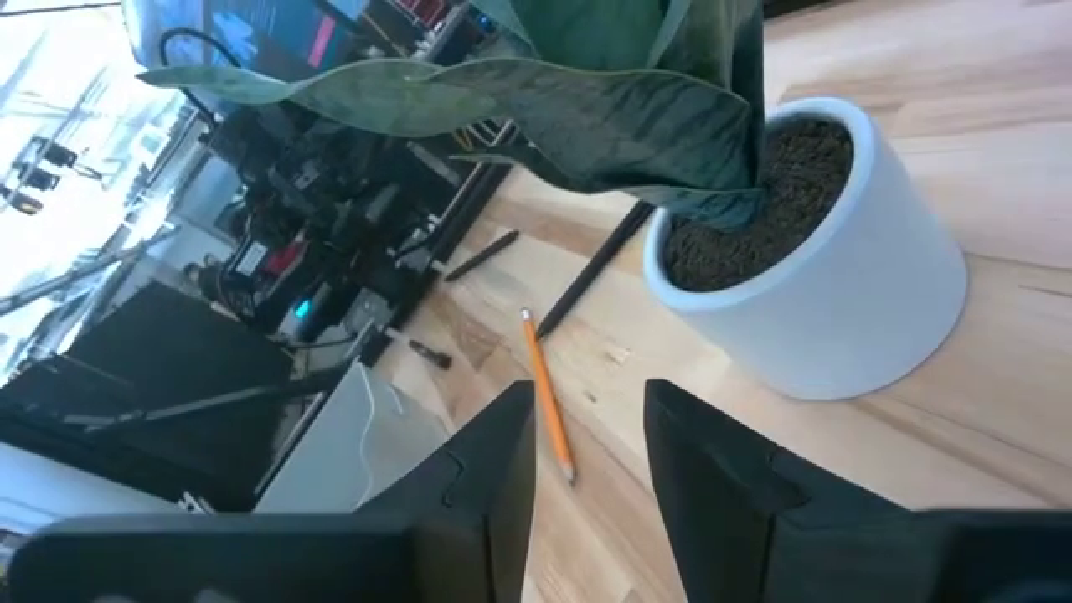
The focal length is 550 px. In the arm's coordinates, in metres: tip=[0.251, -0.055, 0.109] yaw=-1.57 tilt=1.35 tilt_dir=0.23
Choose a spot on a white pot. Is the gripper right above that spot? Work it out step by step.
White pot: at (840, 319)
Going straight down, the gripper lands at: (885, 602)
Gap right in the picture ≈ 0.039 m (measured in the arm's xy plane; from this camera angle, the point appears left of the landing spot)
Gap up in the picture ≈ 0.065 m
Picture right, in the arm's axes = (cos(yaw), sin(yaw)) = (cos(-1.57), sin(-1.57)) = (0.001, -1.000)
Picture up, in the arm's axes = (-sin(yaw), cos(yaw)) = (1.000, 0.001)
Move = gap right * picture right + gap up * picture up = 0.039 * (0.001, -1.000) + 0.065 * (1.000, 0.001) = (0.065, -0.039) m
Target = tip + move = (0.251, -0.055) + (0.065, -0.039) = (0.316, -0.094) m
Length of the move = sqrt(0.065^2 + (-0.039)^2) = 0.076 m
Lined up (within 0.02 m)? 0.076 >= 0.02, so no
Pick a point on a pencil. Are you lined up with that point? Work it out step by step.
Pencil: at (548, 407)
Going straight down, the gripper lands at: (885, 602)
Gap right in the picture ≈ -0.140 m
Gap up in the picture ≈ 0.161 m
Picture right, in the arm's axes = (cos(yaw), sin(yaw)) = (cos(-1.57), sin(-1.57)) = (0.001, -1.000)
Picture up, in the arm's axes = (-sin(yaw), cos(yaw)) = (1.000, 0.001)
Move = gap right * picture right + gap up * picture up = -0.140 * (0.001, -1.000) + 0.161 * (1.000, 0.001) = (0.161, 0.140) m
Target = tip + move = (0.251, -0.055) + (0.161, 0.140) = (0.412, 0.085) m
Length of the move = sqrt(0.161^2 + 0.140^2) = 0.213 m
Lined up (within 0.02 m)? 0.213 >= 0.02, so no
